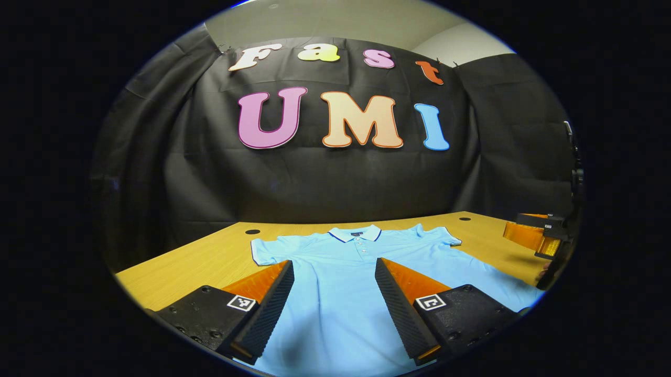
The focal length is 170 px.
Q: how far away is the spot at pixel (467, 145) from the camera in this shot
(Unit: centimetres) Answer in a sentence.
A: The spot at pixel (467, 145) sits 63.6 cm from the camera.
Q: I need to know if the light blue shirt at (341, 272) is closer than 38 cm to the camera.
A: yes
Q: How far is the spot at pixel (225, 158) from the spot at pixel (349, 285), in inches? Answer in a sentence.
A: Measured point to point, the spot at pixel (225, 158) and the spot at pixel (349, 285) are 26.7 in apart.
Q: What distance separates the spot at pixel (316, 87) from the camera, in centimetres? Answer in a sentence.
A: Seen from the camera, the spot at pixel (316, 87) lies at a depth of 59.1 cm.
